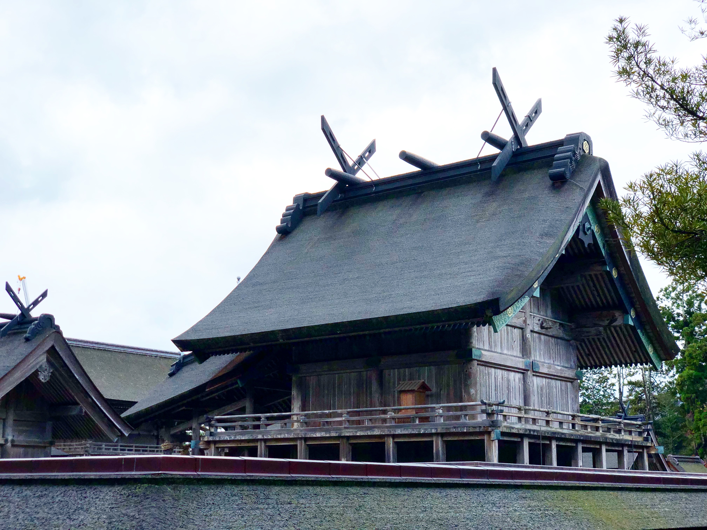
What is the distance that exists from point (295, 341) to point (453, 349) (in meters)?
3.23

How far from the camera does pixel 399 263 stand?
59.5 feet

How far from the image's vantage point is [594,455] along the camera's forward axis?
18.2 metres

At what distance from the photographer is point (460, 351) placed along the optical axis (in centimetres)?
1644

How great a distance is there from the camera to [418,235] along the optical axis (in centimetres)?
1919

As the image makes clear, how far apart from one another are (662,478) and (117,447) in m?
12.1

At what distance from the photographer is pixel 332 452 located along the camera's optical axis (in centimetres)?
1852

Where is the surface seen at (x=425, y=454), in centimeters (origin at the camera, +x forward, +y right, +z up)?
(1748, 153, -405)

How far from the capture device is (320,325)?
16250mm

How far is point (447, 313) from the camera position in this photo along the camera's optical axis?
1470 cm

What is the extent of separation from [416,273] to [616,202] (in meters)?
6.86

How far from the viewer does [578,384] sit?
20.8 metres

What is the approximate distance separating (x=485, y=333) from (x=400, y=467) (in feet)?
31.9

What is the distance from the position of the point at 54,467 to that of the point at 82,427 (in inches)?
307

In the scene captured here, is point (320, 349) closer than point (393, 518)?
No

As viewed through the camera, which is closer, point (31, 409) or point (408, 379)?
point (31, 409)

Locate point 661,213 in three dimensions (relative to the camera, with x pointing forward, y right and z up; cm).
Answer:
(953, 359, 60)

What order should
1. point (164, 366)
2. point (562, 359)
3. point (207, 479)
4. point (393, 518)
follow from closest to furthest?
1. point (207, 479)
2. point (393, 518)
3. point (562, 359)
4. point (164, 366)

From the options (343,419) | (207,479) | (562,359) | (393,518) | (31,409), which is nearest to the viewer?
(207,479)

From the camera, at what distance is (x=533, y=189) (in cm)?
1866

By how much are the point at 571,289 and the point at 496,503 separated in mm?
11940

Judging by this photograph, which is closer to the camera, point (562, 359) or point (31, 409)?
point (31, 409)

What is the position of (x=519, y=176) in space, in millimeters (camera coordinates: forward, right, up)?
(19500, 3956, 2111)
